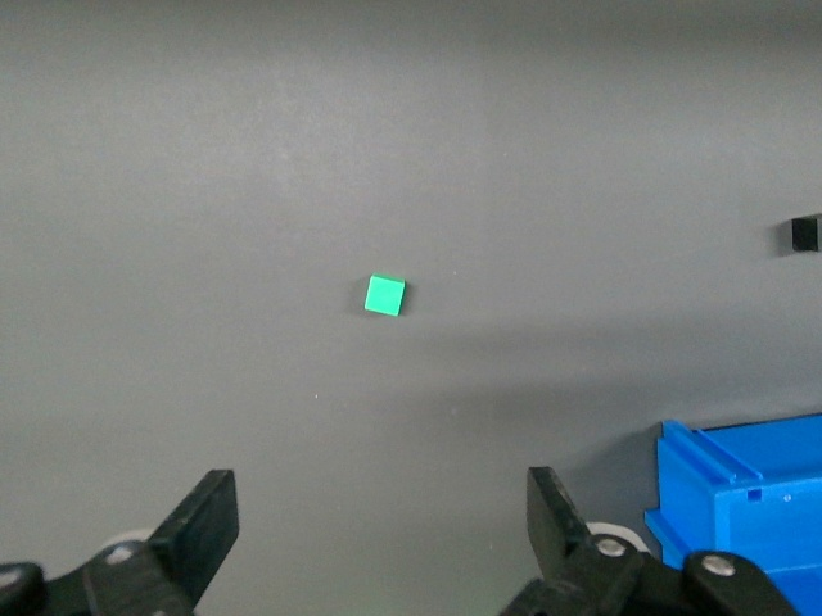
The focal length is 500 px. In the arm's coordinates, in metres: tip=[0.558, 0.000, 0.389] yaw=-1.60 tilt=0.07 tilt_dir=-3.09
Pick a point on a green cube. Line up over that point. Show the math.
Green cube: at (383, 298)
Going straight down, the gripper lands at: (403, 314)
Error right in the picture: about -0.021 m
Error up in the picture: about 0.021 m
Picture right, in the arm's axes = (cos(yaw), sin(yaw)) = (cos(-1.60), sin(-1.60)) = (-0.029, -1.000)
Picture up, in the arm's axes = (-sin(yaw), cos(yaw)) = (1.000, -0.029)
Move = error right * picture right + error up * picture up = -0.021 * (-0.029, -1.000) + 0.021 * (1.000, -0.029) = (0.022, 0.020) m
Target = tip + move = (0.558, 0.000) + (0.022, 0.020) = (0.580, 0.020) m
Length of the move = sqrt(0.022^2 + 0.020^2) = 0.030 m
Lined up before moving (within 0.02 m)? 0.030 >= 0.02, so no
